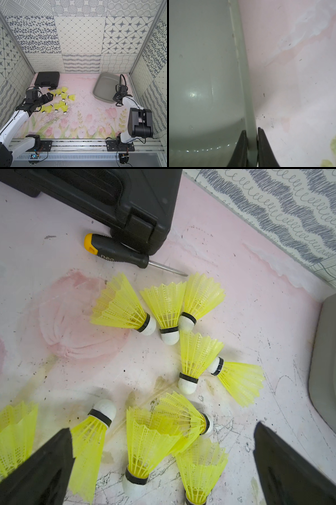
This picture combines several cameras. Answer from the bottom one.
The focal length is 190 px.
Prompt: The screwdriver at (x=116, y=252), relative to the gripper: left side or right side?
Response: Left

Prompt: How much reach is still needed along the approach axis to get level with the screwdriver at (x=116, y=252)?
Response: 8.1 inches

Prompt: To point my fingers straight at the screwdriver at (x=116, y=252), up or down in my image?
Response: Up

